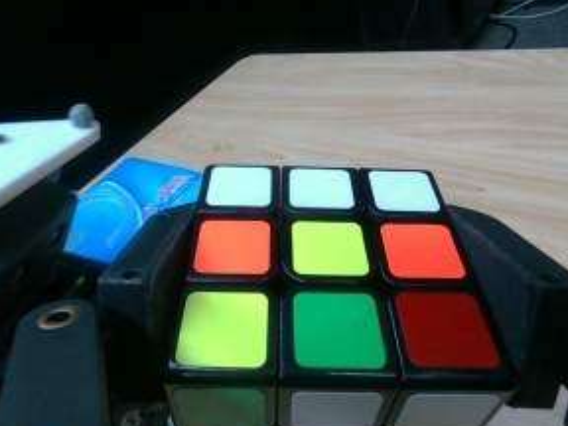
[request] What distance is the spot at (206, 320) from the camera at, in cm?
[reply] Roughly 7.1 cm
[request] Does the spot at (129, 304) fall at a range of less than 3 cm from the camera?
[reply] No
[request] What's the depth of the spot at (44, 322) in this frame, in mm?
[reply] Roughly 61 mm
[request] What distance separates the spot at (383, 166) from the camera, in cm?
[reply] Roughly 34.1 cm
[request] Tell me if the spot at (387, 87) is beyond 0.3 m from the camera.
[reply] Yes
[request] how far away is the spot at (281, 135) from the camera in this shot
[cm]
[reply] Roughly 43.3 cm
